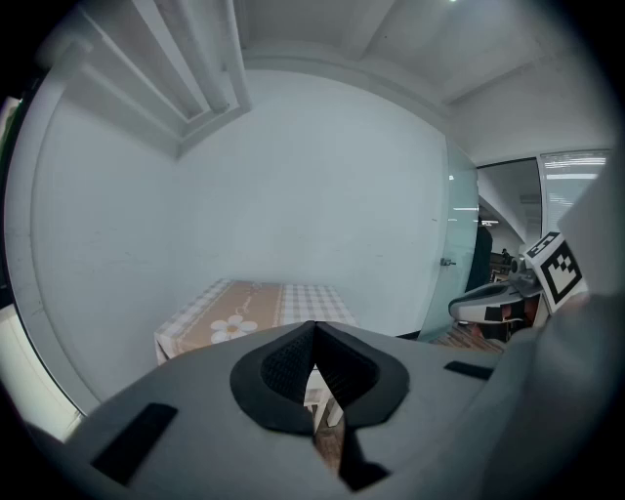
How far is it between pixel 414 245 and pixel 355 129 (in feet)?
3.71

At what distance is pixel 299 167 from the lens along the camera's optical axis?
3.071ft

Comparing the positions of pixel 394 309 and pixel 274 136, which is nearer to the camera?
pixel 274 136

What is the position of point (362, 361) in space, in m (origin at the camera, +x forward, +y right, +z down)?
(0.060, 0.023, 0.054)

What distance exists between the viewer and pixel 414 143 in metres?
1.07

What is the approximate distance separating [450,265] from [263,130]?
82.80 inches

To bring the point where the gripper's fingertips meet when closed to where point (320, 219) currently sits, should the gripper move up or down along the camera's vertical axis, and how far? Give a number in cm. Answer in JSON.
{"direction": "up", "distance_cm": 27.4}

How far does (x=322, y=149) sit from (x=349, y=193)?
37.6 cm

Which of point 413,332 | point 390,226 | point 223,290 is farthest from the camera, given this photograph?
point 413,332

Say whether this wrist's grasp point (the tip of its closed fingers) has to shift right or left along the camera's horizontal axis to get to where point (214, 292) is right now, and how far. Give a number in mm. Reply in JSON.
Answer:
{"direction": "left", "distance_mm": 552}

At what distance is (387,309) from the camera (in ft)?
4.14

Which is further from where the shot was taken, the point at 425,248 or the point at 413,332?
the point at 413,332

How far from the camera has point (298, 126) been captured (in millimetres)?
880

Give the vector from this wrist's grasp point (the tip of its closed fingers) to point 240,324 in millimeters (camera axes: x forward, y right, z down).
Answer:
(391, -293, 234)

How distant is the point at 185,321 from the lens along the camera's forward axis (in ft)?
1.39

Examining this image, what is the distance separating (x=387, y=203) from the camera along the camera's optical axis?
110.5 centimetres

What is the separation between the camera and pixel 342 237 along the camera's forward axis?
42.32 inches

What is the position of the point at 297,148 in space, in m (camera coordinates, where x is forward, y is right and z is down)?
(0.910, -0.121, -0.713)

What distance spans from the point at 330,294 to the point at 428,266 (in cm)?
115.9

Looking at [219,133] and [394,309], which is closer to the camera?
[219,133]

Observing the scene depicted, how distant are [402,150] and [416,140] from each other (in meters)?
0.28

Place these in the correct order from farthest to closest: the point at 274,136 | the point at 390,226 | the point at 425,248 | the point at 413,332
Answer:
the point at 413,332 > the point at 425,248 > the point at 390,226 > the point at 274,136

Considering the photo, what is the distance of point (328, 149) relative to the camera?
3.115 ft

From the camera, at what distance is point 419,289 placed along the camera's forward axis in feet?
4.35

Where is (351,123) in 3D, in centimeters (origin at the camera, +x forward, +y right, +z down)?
(93.9, 28.8, -100.9)

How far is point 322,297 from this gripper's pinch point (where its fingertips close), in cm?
76.4

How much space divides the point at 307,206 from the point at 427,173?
125.0cm
